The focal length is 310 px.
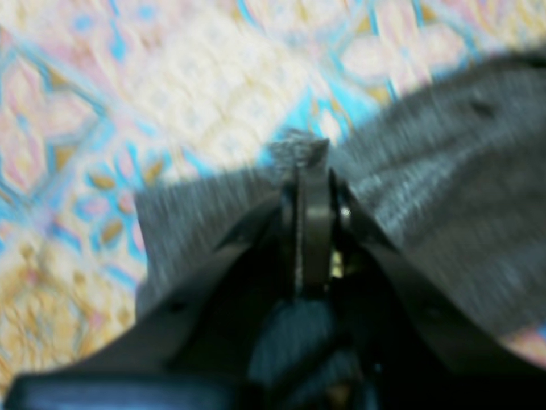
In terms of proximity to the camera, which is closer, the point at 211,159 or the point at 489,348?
the point at 489,348

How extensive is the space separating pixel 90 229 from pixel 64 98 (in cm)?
8.6

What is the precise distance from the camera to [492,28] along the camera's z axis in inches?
7.89

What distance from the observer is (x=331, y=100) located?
0.660ft

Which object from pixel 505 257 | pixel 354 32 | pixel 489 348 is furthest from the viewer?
pixel 354 32

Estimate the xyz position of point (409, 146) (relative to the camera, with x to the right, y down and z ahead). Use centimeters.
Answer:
(8.7, -3.7, 18.7)

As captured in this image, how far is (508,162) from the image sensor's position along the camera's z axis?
177 millimetres

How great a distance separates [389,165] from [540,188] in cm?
9.9

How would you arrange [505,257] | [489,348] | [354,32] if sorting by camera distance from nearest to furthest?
1. [489,348]
2. [505,257]
3. [354,32]

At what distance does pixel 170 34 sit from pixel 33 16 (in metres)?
0.090

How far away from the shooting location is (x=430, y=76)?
0.198 m

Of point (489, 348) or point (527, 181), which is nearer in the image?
point (489, 348)

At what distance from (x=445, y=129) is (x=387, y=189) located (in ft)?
0.187

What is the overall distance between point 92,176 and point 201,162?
6.4 centimetres

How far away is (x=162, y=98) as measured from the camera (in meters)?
0.209

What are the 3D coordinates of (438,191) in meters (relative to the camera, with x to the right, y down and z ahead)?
(0.101, -0.008, 0.177)

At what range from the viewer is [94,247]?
0.193m

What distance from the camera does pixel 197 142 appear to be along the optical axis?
0.202 meters

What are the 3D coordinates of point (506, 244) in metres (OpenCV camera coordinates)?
(0.145, 0.025, 0.174)

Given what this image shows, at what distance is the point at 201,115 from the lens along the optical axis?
20.5cm

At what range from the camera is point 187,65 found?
0.695 feet

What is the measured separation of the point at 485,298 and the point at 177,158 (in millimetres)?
206
